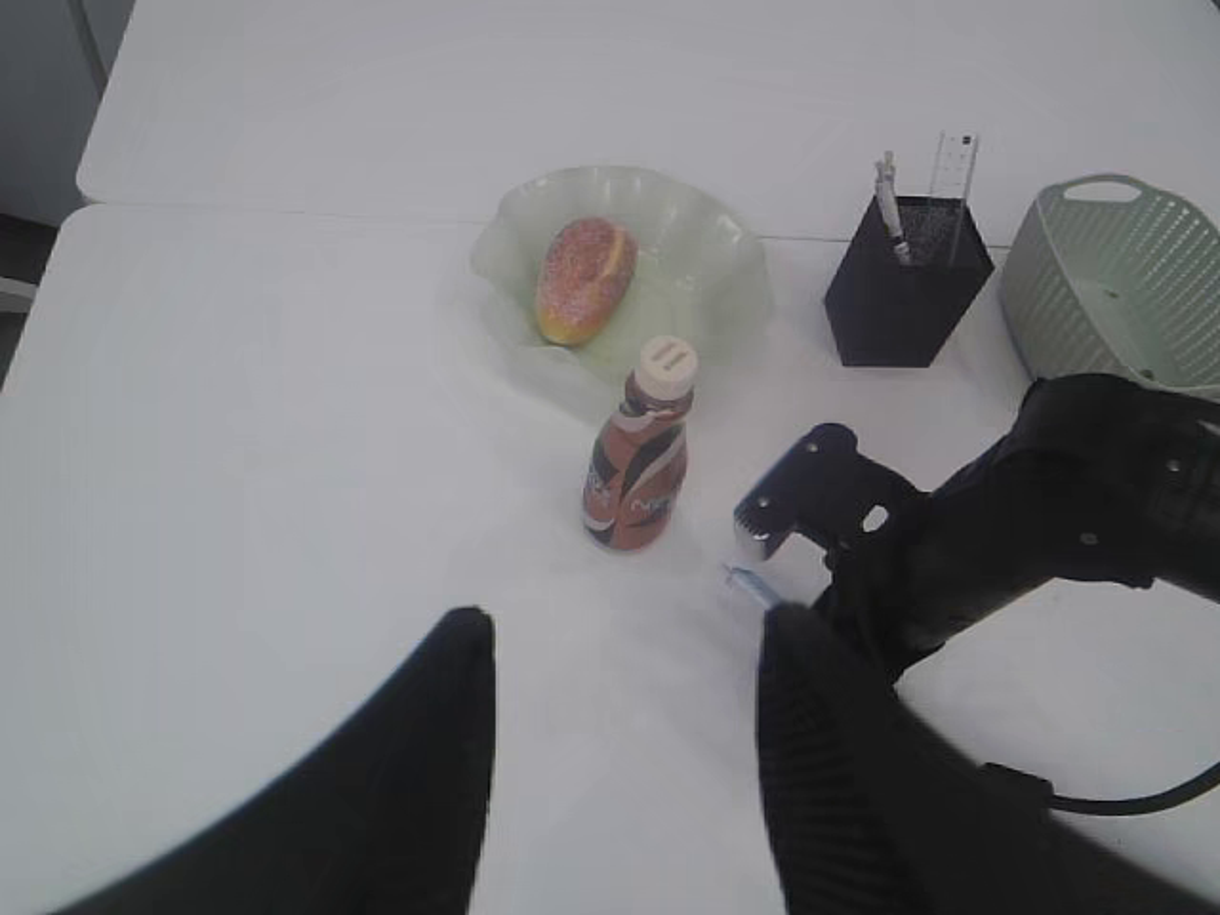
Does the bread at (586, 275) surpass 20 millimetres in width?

yes

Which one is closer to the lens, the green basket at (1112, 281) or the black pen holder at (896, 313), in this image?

the black pen holder

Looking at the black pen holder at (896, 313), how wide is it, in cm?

9.3 centimetres

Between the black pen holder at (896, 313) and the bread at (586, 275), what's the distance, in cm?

22.3 centimetres

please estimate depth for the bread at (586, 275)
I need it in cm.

65.9 centimetres

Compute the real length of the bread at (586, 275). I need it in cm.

9.8 centimetres

